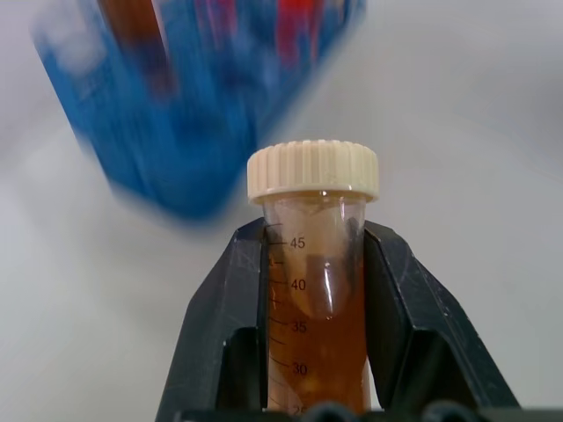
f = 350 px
Locate an amber test tube and estimate the distance from the camera (inches). Write "can't see it" for anything that's not in the picture.
=> column 315, row 308, 3.3 in
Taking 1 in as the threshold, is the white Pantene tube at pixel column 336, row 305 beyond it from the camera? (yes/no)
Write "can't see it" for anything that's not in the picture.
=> can't see it
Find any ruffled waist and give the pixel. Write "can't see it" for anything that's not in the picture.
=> can't see it
